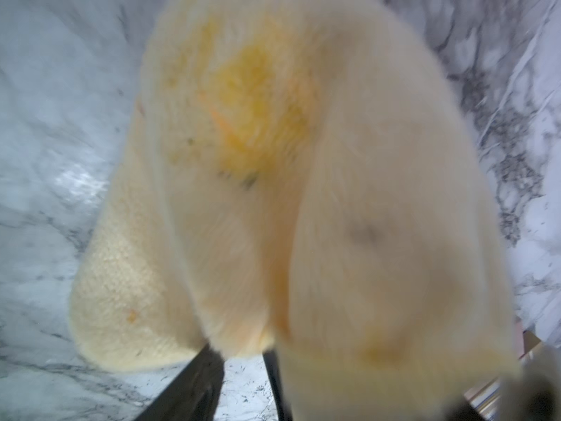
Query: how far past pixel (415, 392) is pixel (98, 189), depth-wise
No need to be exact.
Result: 5 centimetres
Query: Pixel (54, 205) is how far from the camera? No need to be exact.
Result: 12 centimetres
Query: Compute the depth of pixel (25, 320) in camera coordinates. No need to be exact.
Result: 14 centimetres
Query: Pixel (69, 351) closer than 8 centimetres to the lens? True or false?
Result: false
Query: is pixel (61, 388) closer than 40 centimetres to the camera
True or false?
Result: true
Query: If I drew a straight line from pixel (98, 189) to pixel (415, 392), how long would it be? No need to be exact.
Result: 14 centimetres
